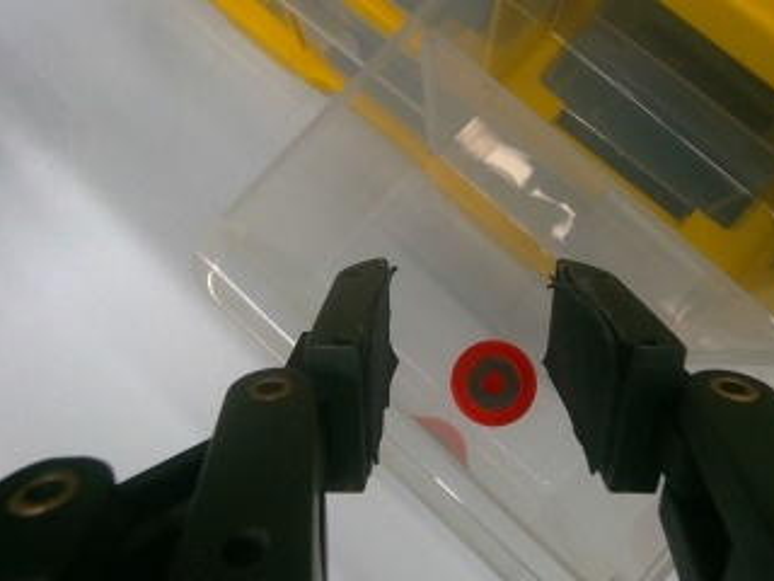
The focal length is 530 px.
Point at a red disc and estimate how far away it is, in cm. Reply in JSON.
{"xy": [492, 371], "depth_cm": 17.9}
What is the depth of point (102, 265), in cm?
30.9
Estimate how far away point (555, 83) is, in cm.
19.8
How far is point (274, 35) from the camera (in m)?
0.305
